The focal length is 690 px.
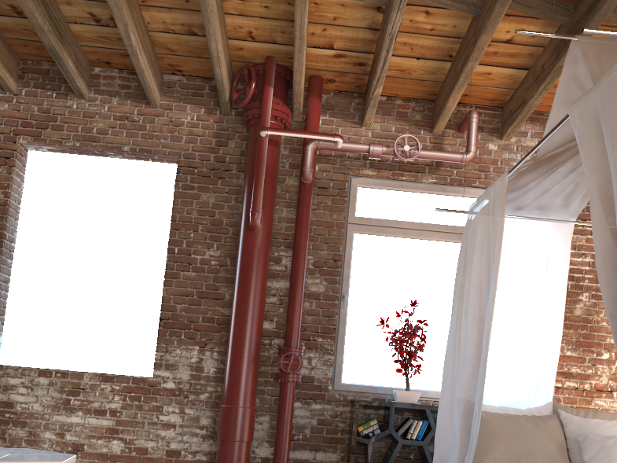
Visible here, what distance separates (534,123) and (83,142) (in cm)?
374

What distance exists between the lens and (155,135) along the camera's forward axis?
230 inches

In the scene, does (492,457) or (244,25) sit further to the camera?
(244,25)

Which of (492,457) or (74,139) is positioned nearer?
(492,457)

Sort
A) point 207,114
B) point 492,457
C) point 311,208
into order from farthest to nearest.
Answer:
point 207,114, point 311,208, point 492,457

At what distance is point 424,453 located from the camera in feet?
16.6

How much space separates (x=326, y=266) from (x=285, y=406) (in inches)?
46.8

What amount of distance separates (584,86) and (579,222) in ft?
3.84

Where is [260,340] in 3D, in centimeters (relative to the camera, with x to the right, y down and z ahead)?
(-36, 83, 525)

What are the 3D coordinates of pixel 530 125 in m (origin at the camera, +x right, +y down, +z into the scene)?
(1.87, -0.89, 5.94)

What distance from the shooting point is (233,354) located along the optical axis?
516 cm

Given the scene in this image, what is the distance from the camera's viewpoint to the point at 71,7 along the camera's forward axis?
5.12 meters

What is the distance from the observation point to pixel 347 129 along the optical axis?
232 inches

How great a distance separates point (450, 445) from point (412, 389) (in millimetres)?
1466

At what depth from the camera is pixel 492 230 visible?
3.79m

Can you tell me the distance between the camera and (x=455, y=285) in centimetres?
428

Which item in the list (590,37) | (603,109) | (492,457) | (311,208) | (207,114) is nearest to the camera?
(603,109)

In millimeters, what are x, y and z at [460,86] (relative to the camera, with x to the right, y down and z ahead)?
(1089, -1033, 5112)

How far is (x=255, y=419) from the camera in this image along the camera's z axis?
515 cm

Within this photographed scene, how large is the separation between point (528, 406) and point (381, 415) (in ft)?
4.85

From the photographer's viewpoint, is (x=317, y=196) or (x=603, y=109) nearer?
(x=603, y=109)

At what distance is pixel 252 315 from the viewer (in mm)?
5218

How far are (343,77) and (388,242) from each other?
1.37 meters
